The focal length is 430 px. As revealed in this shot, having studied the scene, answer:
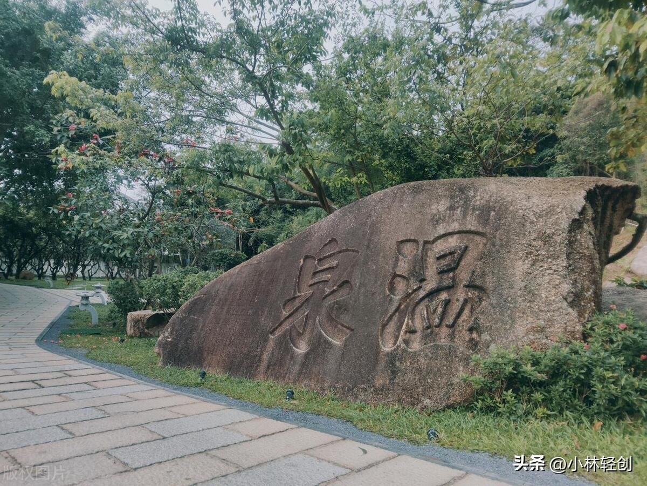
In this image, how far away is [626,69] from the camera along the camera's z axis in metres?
3.06

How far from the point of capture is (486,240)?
3316mm

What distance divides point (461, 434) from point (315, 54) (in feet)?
17.3

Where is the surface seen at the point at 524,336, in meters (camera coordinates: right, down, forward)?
(1.38, 0.64, 2.96)

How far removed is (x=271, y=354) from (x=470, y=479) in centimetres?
243

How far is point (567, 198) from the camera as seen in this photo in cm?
316

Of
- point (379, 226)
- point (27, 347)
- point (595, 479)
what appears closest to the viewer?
point (595, 479)

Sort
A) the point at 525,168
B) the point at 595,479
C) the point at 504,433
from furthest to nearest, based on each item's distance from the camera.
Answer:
the point at 525,168 > the point at 504,433 > the point at 595,479

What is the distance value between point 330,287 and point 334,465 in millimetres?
1885

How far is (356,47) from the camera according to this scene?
651cm

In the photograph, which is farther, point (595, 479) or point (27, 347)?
point (27, 347)

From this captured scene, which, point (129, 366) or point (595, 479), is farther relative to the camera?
point (129, 366)

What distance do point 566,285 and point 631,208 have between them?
3.99 ft

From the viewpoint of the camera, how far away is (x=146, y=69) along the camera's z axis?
6438mm

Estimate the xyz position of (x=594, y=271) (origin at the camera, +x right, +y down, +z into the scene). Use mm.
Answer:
(1939, 206, 3086)

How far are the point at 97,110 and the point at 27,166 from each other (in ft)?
22.4

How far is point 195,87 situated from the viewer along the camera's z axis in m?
6.46

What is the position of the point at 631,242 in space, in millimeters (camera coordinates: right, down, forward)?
(2887, -3, 4047)

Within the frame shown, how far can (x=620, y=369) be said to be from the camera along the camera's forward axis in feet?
8.48

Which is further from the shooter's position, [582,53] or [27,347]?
[27,347]

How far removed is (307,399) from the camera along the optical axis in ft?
11.6

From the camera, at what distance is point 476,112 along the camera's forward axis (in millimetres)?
6078

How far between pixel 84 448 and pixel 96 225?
5211 millimetres
